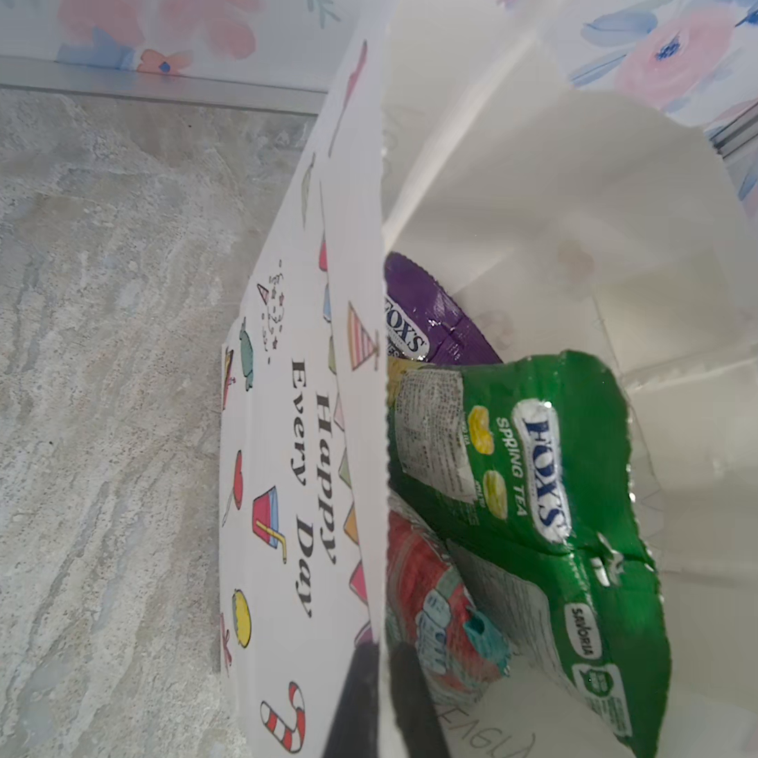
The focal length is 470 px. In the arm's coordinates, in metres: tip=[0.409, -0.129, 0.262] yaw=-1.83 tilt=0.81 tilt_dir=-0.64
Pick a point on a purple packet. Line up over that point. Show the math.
Purple packet: pixel (428, 311)
Going straight down, the gripper lands at: (253, 576)
Error right in the picture: about 0.065 m
Error up in the picture: about 0.132 m
Picture right, in the arm's axes = (cos(yaw), sin(yaw)) = (cos(-1.83), sin(-1.83)) = (-0.256, -0.967)
Picture up, in the arm's axes = (-sin(yaw), cos(yaw)) = (0.967, -0.256)
Move = error right * picture right + error up * picture up = 0.065 * (-0.256, -0.967) + 0.132 * (0.967, -0.256) = (0.111, -0.097) m
Target = tip + move = (0.409, -0.129) + (0.111, -0.097) = (0.520, -0.226) m
Length of the move = sqrt(0.111^2 + (-0.097)^2) = 0.147 m
Lined up before moving (within 0.02 m)? 0.147 >= 0.02, so no
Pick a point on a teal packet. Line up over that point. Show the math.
Teal packet: pixel (428, 623)
Going straight down, the gripper lands at: (253, 576)
Error right in the picture: about 0.037 m
Error up in the picture: about -0.003 m
Picture right, in the arm's axes = (cos(yaw), sin(yaw)) = (cos(-1.83), sin(-1.83)) = (-0.256, -0.967)
Picture up, in the arm's axes = (-sin(yaw), cos(yaw)) = (0.967, -0.256)
Move = error right * picture right + error up * picture up = 0.037 * (-0.256, -0.967) + (-0.003) * (0.967, -0.256) = (-0.012, -0.035) m
Target = tip + move = (0.409, -0.129) + (-0.012, -0.035) = (0.397, -0.164) m
Length of the move = sqrt((-0.012)^2 + (-0.035)^2) = 0.037 m
Lined up before moving (within 0.02 m)? 0.037 >= 0.02, so no
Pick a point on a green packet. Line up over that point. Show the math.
Green packet: pixel (529, 512)
Going straight down, the gripper lands at: (253, 576)
Error right in the picture: about 0.062 m
Error up in the picture: about 0.031 m
Picture right, in the arm's axes = (cos(yaw), sin(yaw)) = (cos(-1.83), sin(-1.83)) = (-0.256, -0.967)
Picture up, in the arm's axes = (-sin(yaw), cos(yaw)) = (0.967, -0.256)
Move = error right * picture right + error up * picture up = 0.062 * (-0.256, -0.967) + 0.031 * (0.967, -0.256) = (0.014, -0.068) m
Target = tip + move = (0.409, -0.129) + (0.014, -0.068) = (0.423, -0.197) m
Length of the move = sqrt(0.014^2 + (-0.068)^2) = 0.069 m
Lined up before moving (within 0.02 m)? 0.069 >= 0.02, so no
